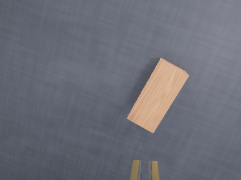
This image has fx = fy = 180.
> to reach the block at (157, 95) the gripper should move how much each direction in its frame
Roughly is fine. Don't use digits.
right: one centimetre, up: three centimetres and forward: nine centimetres
